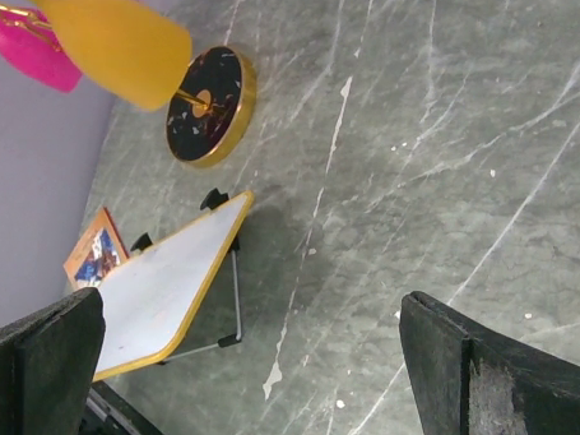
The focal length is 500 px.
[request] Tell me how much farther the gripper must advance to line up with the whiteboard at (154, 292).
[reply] roughly 18.8 cm
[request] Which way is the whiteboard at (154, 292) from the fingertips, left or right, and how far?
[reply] left by 11.1 cm
